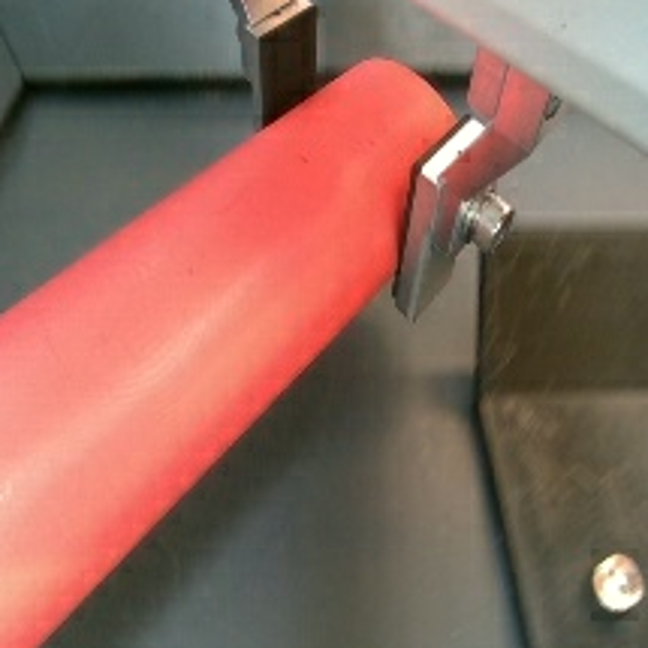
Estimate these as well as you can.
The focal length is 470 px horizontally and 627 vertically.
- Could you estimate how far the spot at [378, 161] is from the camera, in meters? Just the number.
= 0.135
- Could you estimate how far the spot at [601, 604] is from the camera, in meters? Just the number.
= 0.118
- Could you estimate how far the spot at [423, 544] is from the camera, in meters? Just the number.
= 0.135
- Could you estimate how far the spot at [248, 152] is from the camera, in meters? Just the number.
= 0.133
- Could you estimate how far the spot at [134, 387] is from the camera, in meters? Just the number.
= 0.101
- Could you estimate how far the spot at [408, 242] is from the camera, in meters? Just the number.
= 0.130
